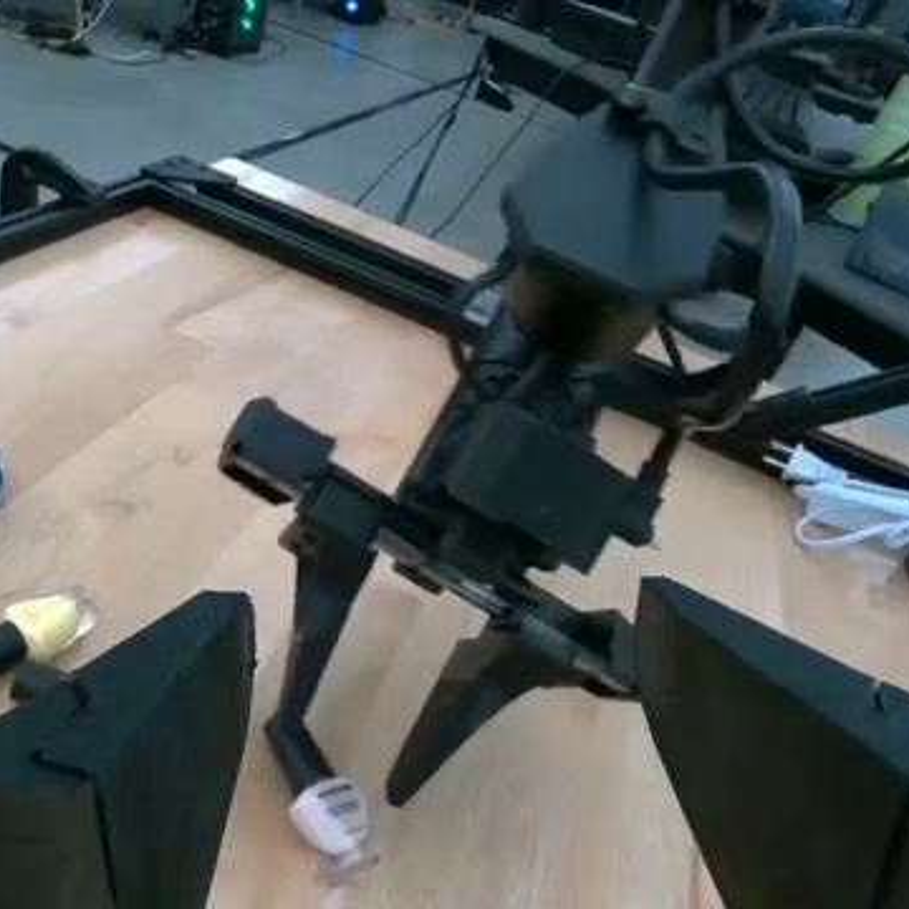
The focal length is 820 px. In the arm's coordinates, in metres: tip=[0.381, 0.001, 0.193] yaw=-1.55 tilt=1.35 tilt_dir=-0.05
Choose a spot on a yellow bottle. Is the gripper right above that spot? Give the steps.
Yellow bottle: pixel (16, 642)
Where the gripper would land: below the image
Offset right in the image ≈ -0.091 m
Offset up in the image ≈ 0.134 m
Image right, in the arm's axes = (cos(yaw), sin(yaw)) = (cos(-1.55), sin(-1.55)) = (0.021, -1.000)
Image up, in the arm's axes = (-sin(yaw), cos(yaw)) = (1.000, 0.021)
Move = offset right × image right + offset up × image up = -0.091 × (0.021, -1.000) + 0.134 × (1.000, 0.021) = (0.132, 0.094) m
Goal = tip + move = (0.381, 0.001) + (0.132, 0.094) = (0.513, 0.095) m
Length of the move = √(0.132² + 0.094²) = 0.162 m
Lined up (within 0.02 m)? 0.162 ≥ 0.02, so no
